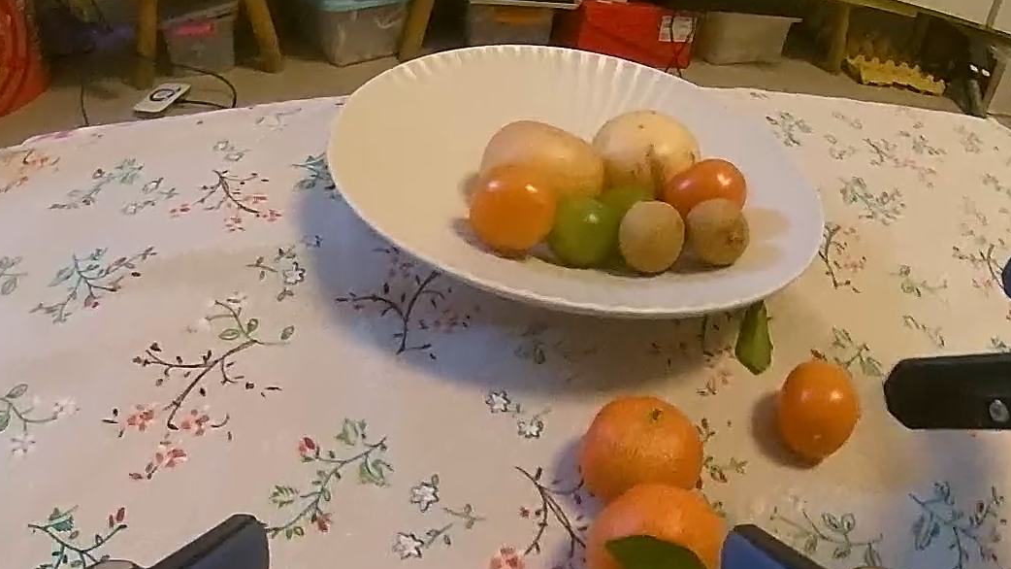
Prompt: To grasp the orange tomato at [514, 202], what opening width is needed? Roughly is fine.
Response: About 3 cm.

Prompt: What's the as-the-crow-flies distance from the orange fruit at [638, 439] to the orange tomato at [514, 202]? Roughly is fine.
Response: roughly 10 cm

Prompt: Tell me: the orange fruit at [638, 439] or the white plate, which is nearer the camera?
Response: The orange fruit, I think.

